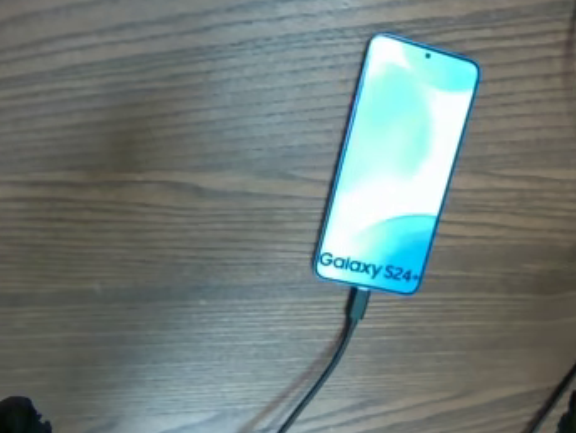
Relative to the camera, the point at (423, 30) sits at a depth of 13.5 in.
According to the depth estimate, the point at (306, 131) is 13.6 in from the camera.
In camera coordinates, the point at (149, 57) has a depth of 12.7 in.
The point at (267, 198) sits 13.7 in from the camera.
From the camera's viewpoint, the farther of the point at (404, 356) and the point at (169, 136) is the point at (404, 356).
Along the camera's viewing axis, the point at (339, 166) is 13.6 in out.
